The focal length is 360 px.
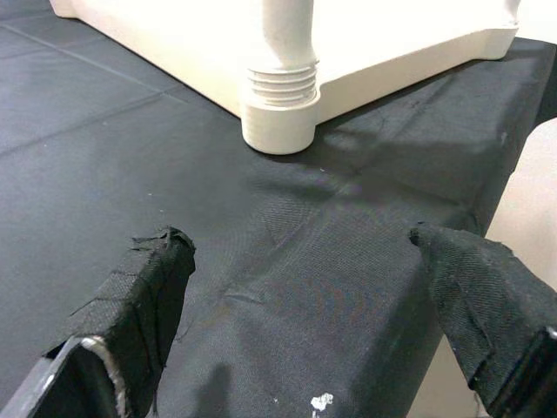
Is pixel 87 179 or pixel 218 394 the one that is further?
pixel 87 179

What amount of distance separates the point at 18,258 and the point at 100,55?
30.4 cm

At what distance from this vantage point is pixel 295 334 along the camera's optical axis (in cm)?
14.3

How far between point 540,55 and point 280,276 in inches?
18.04

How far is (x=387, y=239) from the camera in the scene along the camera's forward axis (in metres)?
0.18

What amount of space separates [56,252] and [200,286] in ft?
0.25

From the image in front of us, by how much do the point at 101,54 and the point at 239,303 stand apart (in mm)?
370

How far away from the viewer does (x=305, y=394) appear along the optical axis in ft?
0.41

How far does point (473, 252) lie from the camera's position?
7.9 cm

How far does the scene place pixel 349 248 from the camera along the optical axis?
0.586ft

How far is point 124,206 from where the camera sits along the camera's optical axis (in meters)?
0.20

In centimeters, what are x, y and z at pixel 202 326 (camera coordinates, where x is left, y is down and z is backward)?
(3.1, 4.8, -14.5)

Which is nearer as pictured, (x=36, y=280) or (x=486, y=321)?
(x=486, y=321)

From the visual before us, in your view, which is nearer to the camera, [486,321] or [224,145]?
[486,321]

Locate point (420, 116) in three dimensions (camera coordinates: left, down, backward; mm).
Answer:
(-117, -77, -292)

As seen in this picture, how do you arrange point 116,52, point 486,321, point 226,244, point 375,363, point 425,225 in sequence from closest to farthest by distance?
point 486,321 < point 425,225 < point 375,363 < point 226,244 < point 116,52

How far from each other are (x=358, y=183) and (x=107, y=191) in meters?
0.15

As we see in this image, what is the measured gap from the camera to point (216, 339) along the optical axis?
141 mm

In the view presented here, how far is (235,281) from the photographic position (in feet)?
0.53

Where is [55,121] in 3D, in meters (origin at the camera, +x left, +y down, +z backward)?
(0.175, -0.069, -0.276)

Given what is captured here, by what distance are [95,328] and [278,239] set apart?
126 millimetres

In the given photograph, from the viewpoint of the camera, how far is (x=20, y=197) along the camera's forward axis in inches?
8.09

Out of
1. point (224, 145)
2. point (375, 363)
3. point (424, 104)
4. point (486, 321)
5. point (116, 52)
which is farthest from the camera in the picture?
point (116, 52)
